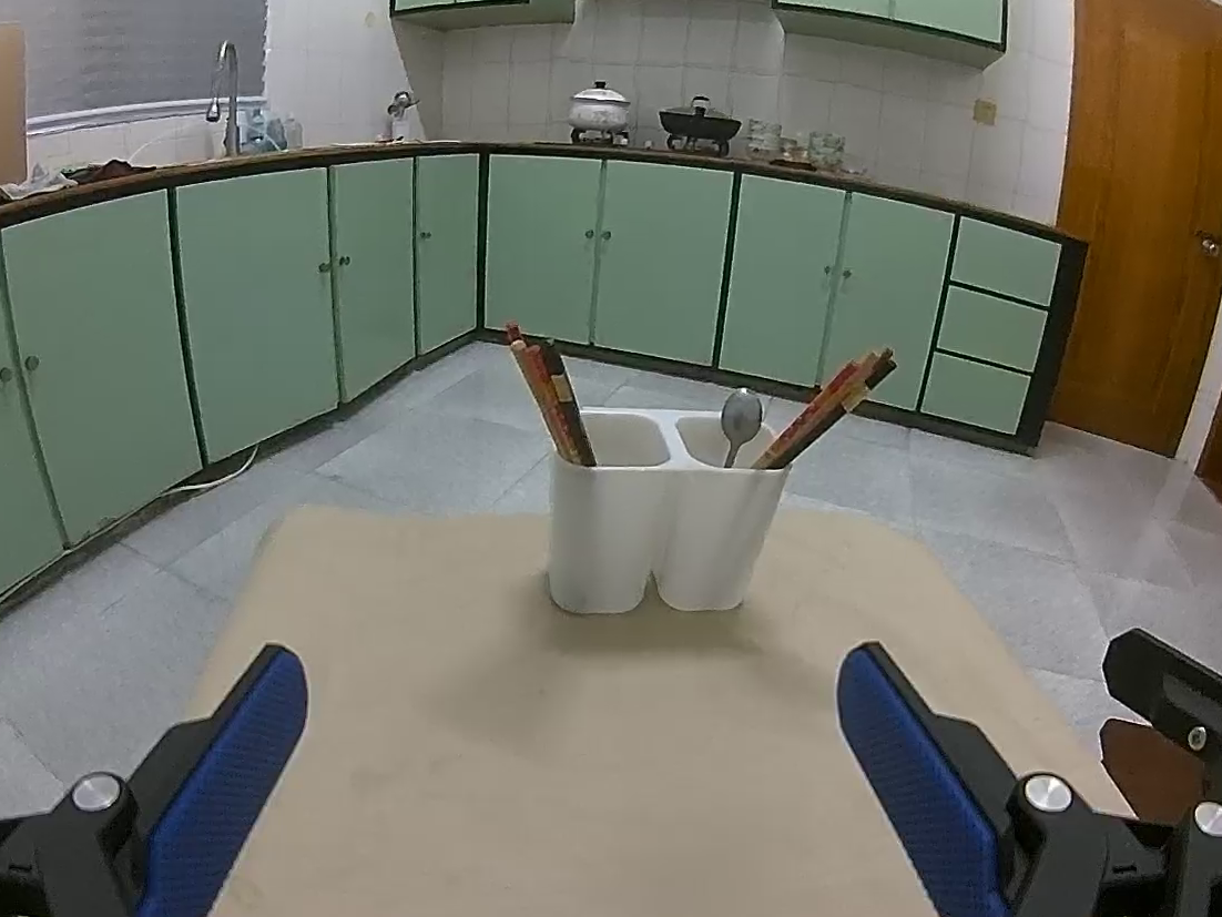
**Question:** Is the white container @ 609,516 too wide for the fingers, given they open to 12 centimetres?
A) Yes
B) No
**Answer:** B)

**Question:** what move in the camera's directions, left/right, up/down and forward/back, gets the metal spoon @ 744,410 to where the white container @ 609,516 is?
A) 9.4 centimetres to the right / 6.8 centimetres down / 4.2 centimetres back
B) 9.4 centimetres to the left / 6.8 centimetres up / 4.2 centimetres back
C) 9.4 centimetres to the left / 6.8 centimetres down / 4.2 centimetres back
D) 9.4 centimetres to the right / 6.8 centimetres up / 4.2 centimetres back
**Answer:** C)

